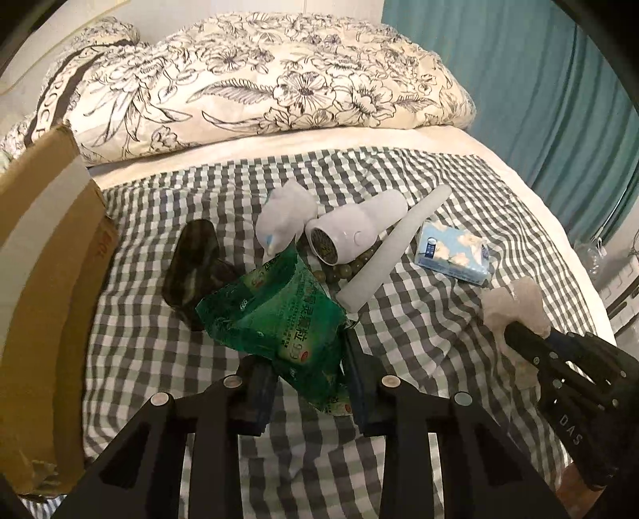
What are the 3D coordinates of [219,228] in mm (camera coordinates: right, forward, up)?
(-87, 222, 44)

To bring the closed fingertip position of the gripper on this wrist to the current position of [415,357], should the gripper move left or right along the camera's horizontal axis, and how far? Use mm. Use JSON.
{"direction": "right", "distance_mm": 73}

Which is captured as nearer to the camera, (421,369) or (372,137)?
(421,369)

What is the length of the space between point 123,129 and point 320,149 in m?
0.32

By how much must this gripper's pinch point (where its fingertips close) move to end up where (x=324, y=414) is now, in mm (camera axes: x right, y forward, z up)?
(9, 1, -50)

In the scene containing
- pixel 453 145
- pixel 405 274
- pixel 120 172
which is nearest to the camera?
pixel 405 274

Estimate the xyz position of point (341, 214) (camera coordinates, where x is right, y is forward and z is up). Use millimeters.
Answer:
(24, 184, 45)

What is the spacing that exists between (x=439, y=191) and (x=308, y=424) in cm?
28.6

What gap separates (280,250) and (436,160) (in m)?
0.29

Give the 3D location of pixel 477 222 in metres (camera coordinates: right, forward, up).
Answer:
(0.203, 0.243, 0.063)

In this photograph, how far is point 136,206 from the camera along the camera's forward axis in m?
0.24

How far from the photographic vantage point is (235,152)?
32.4 cm

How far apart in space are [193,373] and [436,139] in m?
0.54

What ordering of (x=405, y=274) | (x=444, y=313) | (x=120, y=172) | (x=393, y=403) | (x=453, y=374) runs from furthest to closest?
(x=120, y=172), (x=405, y=274), (x=444, y=313), (x=453, y=374), (x=393, y=403)

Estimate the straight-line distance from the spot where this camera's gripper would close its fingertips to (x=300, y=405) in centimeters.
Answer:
4.7

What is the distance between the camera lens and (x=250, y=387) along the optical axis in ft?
0.25

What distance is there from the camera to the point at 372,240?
0.19 metres

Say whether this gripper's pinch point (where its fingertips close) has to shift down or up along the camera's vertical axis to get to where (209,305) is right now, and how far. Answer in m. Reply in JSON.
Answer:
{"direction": "up", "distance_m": 0.021}

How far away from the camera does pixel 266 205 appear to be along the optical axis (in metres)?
0.19

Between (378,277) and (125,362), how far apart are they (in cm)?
21.1

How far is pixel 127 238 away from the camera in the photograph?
0.718 feet

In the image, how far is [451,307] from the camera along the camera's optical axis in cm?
18.2

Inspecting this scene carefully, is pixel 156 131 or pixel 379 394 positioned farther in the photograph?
pixel 156 131

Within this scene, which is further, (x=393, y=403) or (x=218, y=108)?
(x=218, y=108)

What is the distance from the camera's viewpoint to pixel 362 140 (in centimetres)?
36.2

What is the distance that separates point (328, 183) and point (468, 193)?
0.639 feet

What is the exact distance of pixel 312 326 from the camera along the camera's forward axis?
10.2cm
